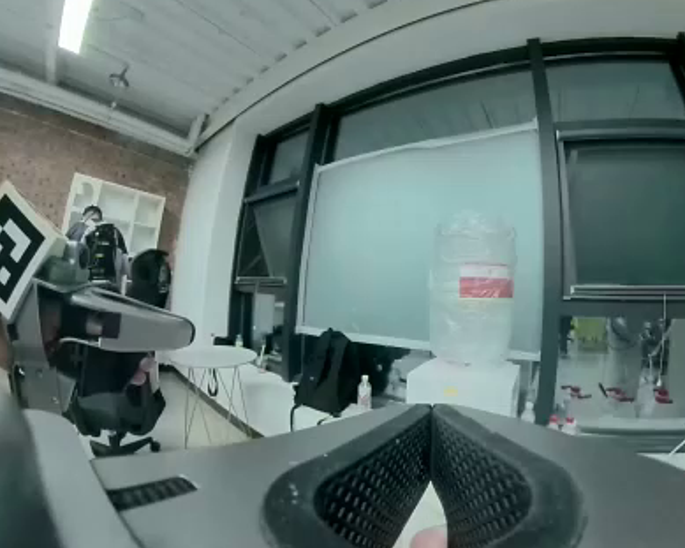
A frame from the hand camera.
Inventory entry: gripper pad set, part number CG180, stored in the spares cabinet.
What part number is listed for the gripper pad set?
The part number listed is CG180.
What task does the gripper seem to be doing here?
No clear task is visible, as the gripper isn't holding anything.
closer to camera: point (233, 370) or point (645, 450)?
point (645, 450)
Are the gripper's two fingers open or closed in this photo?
The gripper looks closed, with its fingertips meeting.
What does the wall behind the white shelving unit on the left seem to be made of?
It seems to be made of brick.
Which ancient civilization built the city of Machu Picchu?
The Inca
